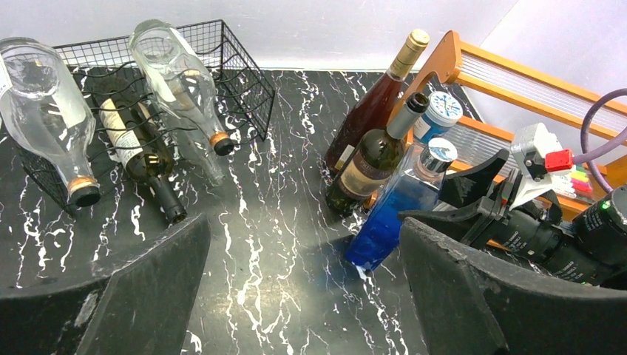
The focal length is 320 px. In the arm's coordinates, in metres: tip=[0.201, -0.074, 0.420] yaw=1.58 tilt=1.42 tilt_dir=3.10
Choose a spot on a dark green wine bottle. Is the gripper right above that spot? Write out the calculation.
Dark green wine bottle: at (375, 158)
Going straight down, the gripper lands at: (230, 324)
Error right in the picture ≈ 0.175 m
Error up in the picture ≈ 0.214 m
Picture right, in the arm's axes = (cos(yaw), sin(yaw)) = (cos(1.58), sin(1.58)) = (-0.009, 1.000)
Picture up, in the arm's axes = (-sin(yaw), cos(yaw)) = (-1.000, -0.009)
Move = error right × picture right + error up × picture up = 0.175 × (-0.009, 1.000) + 0.214 × (-1.000, -0.009) = (-0.216, 0.173) m
Target = tip + move = (0.201, -0.074) + (-0.216, 0.173) = (-0.015, 0.099) m
Distance to move = √((-0.216)² + 0.173²) = 0.277 m
Lined up (within 0.02 m)? 0.277 ≥ 0.02, so no
